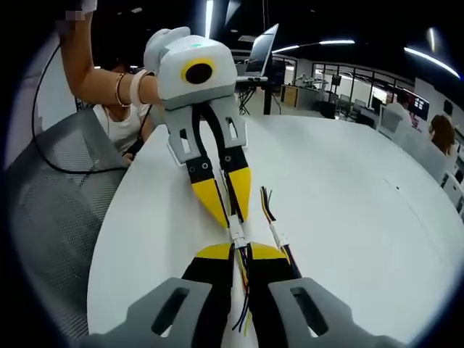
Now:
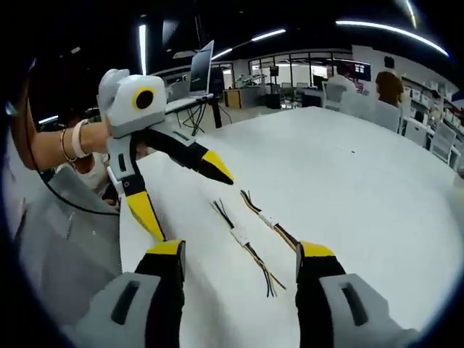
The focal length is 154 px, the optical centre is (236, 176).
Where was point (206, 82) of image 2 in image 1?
[263, 64]
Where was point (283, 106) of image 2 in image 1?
[336, 118]
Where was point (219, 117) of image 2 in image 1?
[269, 104]
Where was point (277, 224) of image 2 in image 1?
[286, 245]
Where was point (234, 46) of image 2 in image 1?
[301, 44]
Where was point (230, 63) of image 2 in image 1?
[295, 60]
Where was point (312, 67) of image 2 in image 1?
[374, 88]
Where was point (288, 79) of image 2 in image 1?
[347, 92]
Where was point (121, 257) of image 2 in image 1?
[109, 212]
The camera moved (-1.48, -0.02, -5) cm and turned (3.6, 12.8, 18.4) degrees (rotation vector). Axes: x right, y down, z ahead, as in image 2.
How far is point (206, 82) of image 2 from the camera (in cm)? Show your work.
In image 1: (263, 64)
Lens distortion: too large to triangulate
Depth ~ 52.5 cm
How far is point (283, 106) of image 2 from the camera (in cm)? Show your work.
In image 1: (336, 118)
Lens distortion: too large to triangulate
Depth ~ 404.8 cm
